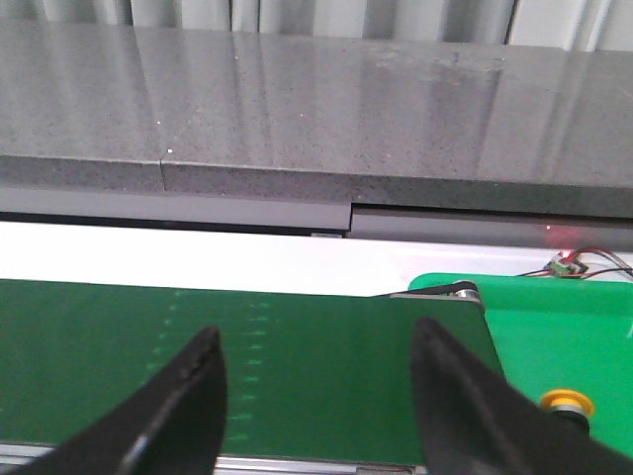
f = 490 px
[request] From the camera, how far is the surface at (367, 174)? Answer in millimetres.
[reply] roughly 550 millimetres
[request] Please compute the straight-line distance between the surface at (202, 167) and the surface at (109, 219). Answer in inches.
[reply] roughly 6.0 inches
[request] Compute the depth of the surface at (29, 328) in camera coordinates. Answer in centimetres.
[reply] roughly 37.9 centimetres
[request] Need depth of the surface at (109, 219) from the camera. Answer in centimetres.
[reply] roughly 61.2 centimetres
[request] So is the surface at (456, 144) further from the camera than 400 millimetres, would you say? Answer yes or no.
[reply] yes
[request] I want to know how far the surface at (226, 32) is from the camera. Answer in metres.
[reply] roughly 1.026 metres
